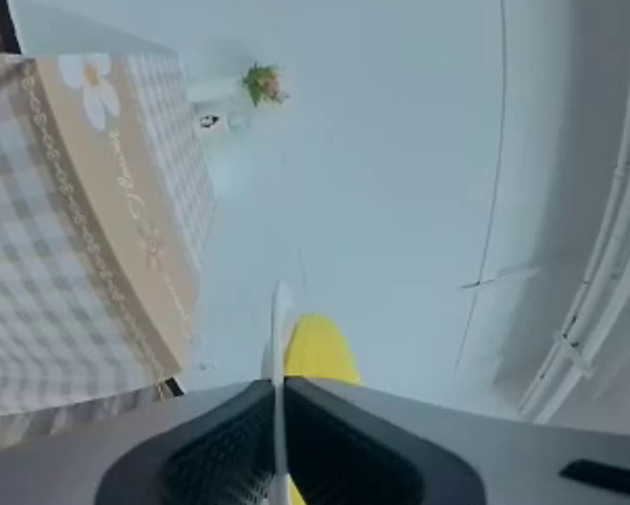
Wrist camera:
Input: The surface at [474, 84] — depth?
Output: 1.105 m.
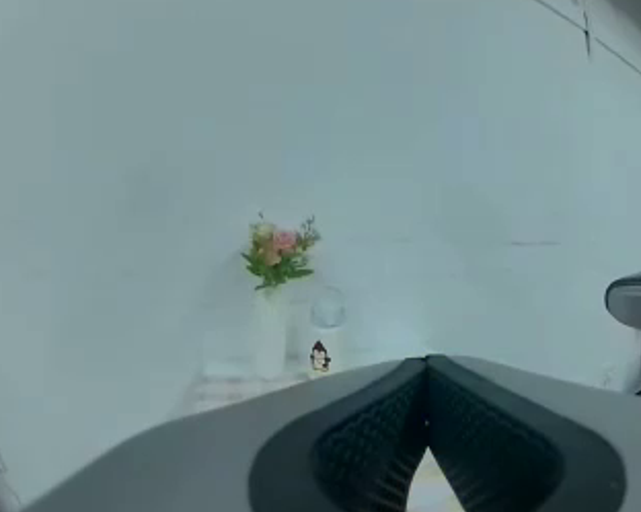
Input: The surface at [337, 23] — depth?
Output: 0.720 m.
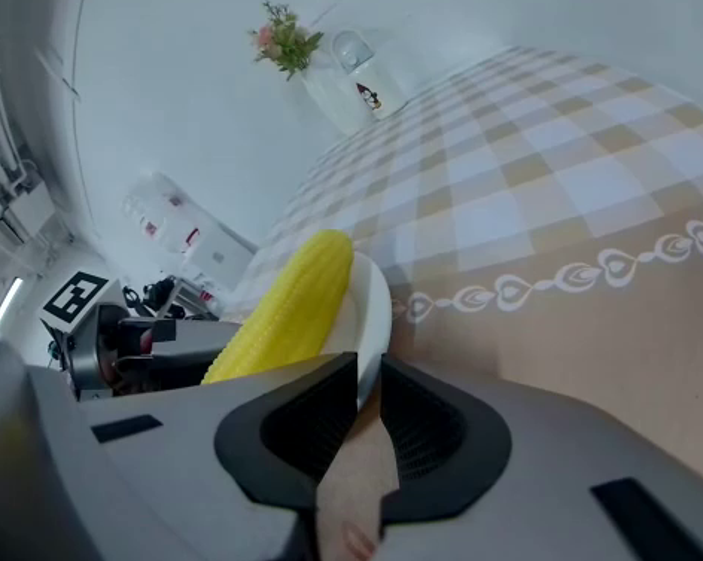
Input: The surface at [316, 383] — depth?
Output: 0.085 m.
